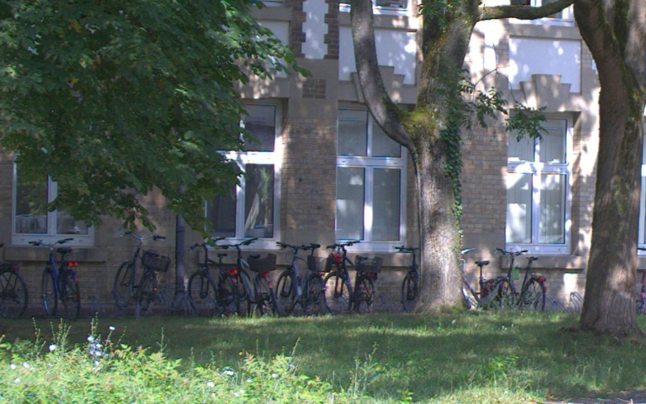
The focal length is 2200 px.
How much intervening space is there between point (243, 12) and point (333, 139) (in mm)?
13560

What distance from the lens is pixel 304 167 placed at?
1329 inches

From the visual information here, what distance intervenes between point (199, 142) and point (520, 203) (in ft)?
52.1

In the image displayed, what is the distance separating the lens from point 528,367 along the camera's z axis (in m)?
16.8

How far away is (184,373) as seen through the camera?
1472 centimetres

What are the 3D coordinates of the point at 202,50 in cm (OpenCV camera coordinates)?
(-111, -139, 2052)

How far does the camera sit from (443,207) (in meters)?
28.2

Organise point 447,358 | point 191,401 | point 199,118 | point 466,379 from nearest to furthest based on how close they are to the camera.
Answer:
1. point 191,401
2. point 466,379
3. point 447,358
4. point 199,118

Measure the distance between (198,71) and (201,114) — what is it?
1.95 ft

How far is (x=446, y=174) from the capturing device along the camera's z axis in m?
28.2

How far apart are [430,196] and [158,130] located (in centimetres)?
1600

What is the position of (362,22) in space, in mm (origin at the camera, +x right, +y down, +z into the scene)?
(598, -2735, 33852)

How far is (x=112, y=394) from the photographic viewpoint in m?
14.3

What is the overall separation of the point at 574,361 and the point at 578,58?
18.8m

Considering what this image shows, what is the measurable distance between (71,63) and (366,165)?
1703 centimetres

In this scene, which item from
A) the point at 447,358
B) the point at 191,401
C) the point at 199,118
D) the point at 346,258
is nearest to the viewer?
the point at 191,401

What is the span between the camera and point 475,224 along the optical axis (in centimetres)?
2809

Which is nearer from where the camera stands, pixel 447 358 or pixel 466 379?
pixel 466 379

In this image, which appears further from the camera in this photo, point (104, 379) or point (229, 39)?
point (229, 39)

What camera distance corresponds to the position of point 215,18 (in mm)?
20177

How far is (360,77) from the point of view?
111 feet

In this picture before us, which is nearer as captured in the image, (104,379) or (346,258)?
(104,379)

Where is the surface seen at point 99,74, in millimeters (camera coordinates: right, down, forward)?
(-2121, -1199, 21022)
